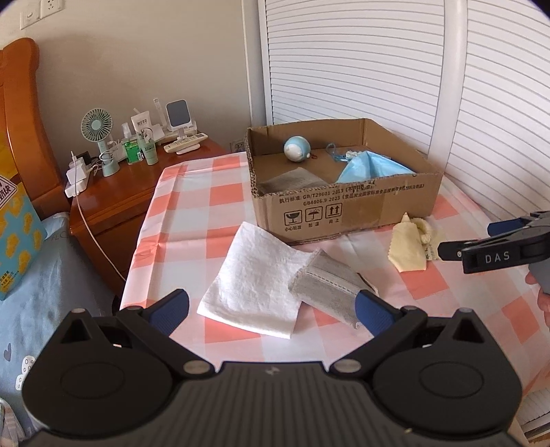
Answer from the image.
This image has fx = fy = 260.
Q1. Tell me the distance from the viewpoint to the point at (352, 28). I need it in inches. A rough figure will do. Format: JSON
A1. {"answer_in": 20}

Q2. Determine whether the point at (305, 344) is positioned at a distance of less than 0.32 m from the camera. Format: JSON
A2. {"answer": true}

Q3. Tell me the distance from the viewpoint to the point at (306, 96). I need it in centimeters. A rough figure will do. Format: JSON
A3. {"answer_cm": 79}

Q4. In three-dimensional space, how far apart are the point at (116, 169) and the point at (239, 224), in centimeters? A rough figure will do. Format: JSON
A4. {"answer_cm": 55}

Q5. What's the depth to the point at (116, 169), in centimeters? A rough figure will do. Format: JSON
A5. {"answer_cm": 65}

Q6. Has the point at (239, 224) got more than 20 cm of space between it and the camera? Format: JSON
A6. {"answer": true}

